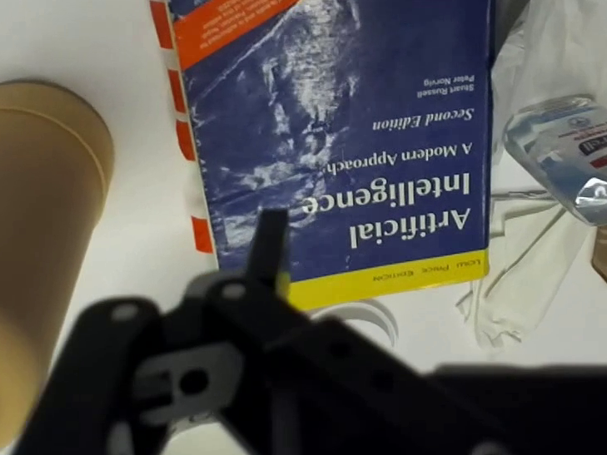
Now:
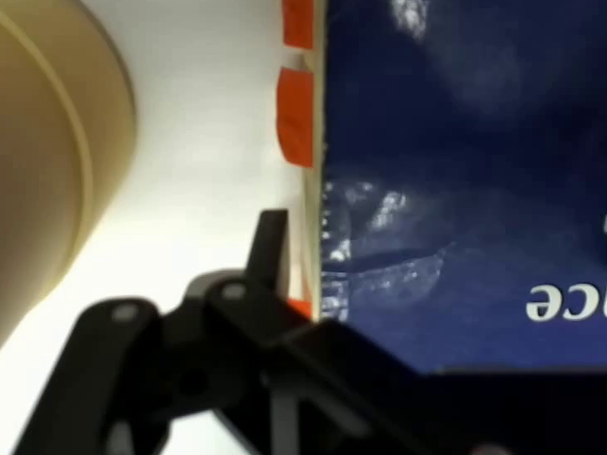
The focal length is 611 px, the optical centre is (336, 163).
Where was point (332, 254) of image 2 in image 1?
[211, 198]
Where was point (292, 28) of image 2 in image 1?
[178, 104]
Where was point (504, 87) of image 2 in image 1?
[269, 120]
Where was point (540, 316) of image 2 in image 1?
[309, 211]
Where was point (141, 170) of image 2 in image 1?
[120, 169]
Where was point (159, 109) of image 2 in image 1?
[124, 140]
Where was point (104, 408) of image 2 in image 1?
on the gripper
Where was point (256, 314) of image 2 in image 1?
on the gripper
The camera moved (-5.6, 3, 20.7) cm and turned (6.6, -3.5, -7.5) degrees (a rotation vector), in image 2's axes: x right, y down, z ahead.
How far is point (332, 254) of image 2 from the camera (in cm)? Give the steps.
Same point in image 1: (211, 198)
Lens distortion: small
Corrected for the turn = (211, 198) rotated by (-6.6, 3.5, 7.5) degrees = (240, 254)
Disparity in x = 240 − 332 = -92 px
Pixels from centre = 240 − 336 = -96 px
Depth = (focal length × move right − pixels from centre × move ahead) ÷ disparity = (611 × (-5.6) − (-96) × 20.7) ÷ (-92) = (-3421.6 − (-1987.2)) ÷ (-92) = -1434.4 ÷ (-92) = 15.6 cm
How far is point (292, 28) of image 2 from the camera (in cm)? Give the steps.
Same point in image 1: (178, 104)
Lens distortion: small
Corrected for the turn = (178, 104) rotated by (-6.6, 3.5, 7.5) degrees = (222, 157)
Disparity in y = 157 − 28 = 129 px
Pixels from centre = 157 − 163 = -6 px
Depth = (focal length × move down − pixels from centre × move ahead) ÷ disparity = (611 × 3 − (-6) × 20.7) ÷ 129 = (1833 − (-124.2)) ÷ 129 = 1957.2 ÷ 129 = 15.2 cm
